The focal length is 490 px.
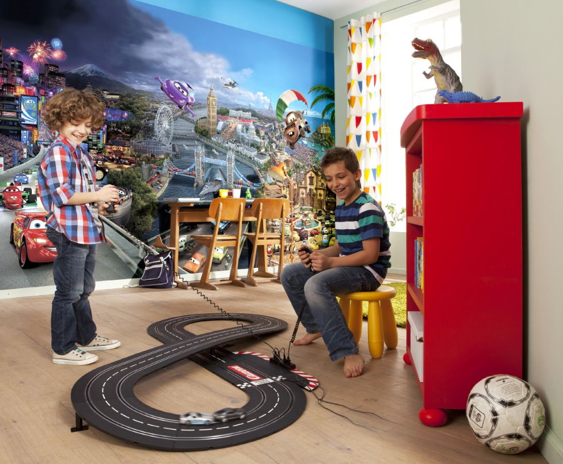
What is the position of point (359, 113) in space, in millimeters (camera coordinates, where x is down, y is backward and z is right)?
(-1238, -5148, 811)

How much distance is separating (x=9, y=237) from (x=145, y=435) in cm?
302

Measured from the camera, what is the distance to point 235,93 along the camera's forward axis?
16.2ft

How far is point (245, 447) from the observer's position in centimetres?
130

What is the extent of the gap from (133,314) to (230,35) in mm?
3087

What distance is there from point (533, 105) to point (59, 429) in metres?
1.61

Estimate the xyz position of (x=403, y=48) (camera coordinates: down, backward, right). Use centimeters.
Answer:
(-195, -523, 129)

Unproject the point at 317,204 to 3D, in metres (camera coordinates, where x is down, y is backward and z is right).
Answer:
(-0.32, -5.63, 0.41)

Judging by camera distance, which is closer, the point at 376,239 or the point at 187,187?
the point at 376,239

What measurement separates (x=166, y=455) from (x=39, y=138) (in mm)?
3368

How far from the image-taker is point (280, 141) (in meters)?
5.33

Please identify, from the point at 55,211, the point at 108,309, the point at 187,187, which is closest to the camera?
the point at 55,211

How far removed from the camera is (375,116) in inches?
201

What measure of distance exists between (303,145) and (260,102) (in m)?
0.71

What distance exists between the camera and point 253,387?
5.59ft

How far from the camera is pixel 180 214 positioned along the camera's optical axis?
4.41 meters

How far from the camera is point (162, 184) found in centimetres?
445

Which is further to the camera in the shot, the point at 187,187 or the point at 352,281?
the point at 187,187

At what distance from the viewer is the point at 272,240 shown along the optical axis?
4703mm

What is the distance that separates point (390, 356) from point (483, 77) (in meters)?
1.19

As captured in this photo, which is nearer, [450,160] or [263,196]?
[450,160]

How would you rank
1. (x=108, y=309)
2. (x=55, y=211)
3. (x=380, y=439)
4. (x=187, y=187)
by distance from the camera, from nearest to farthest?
(x=380, y=439)
(x=55, y=211)
(x=108, y=309)
(x=187, y=187)

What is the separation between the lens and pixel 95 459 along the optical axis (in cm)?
124
